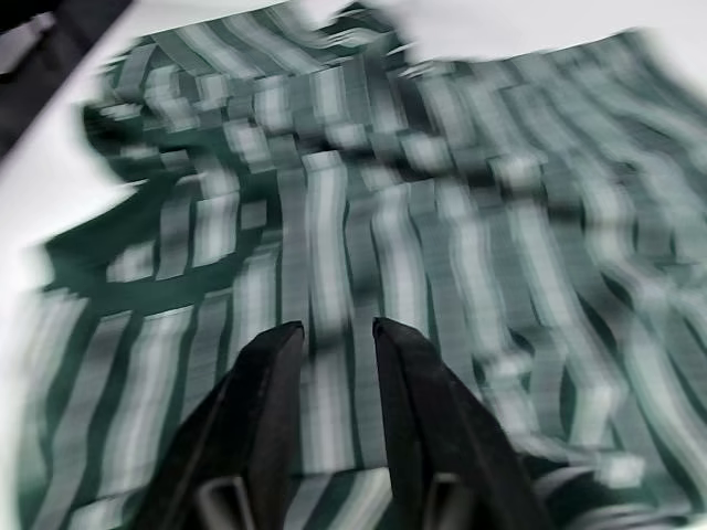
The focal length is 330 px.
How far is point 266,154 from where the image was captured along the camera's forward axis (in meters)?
0.199

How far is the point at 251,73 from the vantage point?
0.760 ft

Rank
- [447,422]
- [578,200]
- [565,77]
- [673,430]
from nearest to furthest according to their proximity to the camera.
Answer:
[447,422] → [673,430] → [578,200] → [565,77]

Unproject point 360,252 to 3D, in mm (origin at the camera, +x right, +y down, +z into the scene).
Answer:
(5, -18, 169)

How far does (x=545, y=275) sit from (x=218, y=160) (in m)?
0.190

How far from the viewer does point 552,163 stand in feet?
0.635

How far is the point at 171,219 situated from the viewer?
0.185 m

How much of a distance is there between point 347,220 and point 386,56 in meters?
0.150

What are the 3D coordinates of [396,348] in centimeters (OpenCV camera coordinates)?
(1.0, 1.4, 7.7)

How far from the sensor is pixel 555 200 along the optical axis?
18.1 centimetres

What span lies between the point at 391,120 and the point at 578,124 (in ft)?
0.402

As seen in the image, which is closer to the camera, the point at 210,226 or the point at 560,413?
the point at 560,413

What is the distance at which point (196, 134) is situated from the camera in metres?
0.205

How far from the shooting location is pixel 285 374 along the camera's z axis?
0.077 m

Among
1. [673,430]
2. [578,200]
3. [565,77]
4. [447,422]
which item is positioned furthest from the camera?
[565,77]

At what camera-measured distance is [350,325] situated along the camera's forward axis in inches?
6.02

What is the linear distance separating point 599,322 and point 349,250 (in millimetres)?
120

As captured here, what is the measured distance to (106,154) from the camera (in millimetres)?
201

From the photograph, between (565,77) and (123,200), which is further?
(565,77)

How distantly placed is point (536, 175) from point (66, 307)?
0.249 meters

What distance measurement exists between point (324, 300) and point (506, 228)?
0.342ft

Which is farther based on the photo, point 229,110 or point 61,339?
point 229,110

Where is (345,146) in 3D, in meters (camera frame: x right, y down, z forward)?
(-0.003, -0.086, 0.202)
